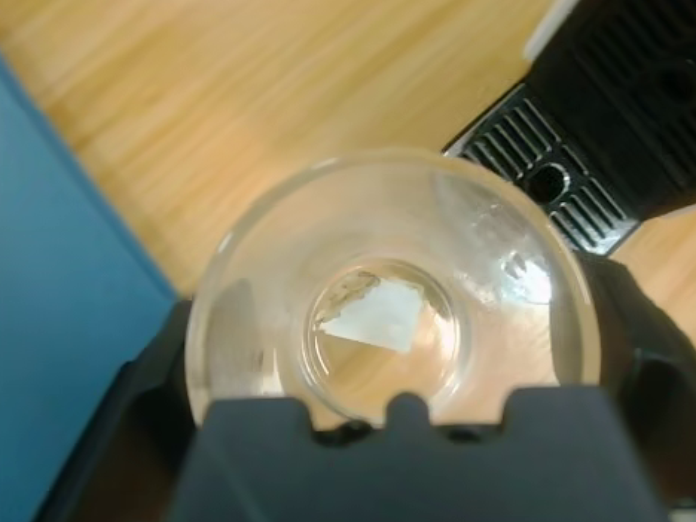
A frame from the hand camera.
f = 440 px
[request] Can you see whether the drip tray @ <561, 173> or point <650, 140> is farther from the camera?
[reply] the drip tray @ <561, 173>
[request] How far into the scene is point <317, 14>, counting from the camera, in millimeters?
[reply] 224mm
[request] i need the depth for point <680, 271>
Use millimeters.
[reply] 213mm
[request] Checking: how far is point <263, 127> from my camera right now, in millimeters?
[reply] 215mm
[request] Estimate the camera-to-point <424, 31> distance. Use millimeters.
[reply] 225mm
